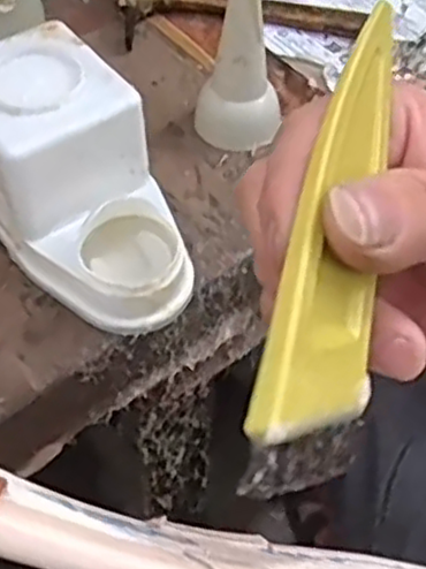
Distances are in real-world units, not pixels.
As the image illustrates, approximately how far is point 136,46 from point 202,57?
0.062 metres

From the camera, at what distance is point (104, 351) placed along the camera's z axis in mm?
524

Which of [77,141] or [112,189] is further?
[112,189]

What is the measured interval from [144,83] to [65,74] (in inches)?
6.82

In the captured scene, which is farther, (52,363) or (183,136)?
(183,136)

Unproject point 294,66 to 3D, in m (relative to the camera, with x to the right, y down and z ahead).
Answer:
(0.073, -0.196, 0.697)

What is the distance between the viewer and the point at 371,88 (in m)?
0.206

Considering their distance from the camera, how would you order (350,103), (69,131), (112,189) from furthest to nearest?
(112,189) → (69,131) → (350,103)

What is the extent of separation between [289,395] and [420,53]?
622 mm

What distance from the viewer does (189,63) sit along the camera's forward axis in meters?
0.703

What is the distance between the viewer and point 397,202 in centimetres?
18.2

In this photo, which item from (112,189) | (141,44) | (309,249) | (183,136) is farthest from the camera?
(141,44)

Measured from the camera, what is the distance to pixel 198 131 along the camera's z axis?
0.639 m

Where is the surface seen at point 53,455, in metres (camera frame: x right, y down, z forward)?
(-0.109, 0.116, 0.556)

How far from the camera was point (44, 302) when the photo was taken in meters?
0.545

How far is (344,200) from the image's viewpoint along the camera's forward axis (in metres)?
0.173

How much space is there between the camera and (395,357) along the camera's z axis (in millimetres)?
201

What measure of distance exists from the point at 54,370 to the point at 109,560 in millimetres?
379

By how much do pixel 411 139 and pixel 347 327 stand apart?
63mm

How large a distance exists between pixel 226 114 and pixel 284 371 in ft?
1.593

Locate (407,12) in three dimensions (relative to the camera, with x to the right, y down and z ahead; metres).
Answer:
(0.188, -0.263, 0.743)

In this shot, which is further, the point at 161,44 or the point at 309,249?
the point at 161,44

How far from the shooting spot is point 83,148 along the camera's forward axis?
0.490 meters
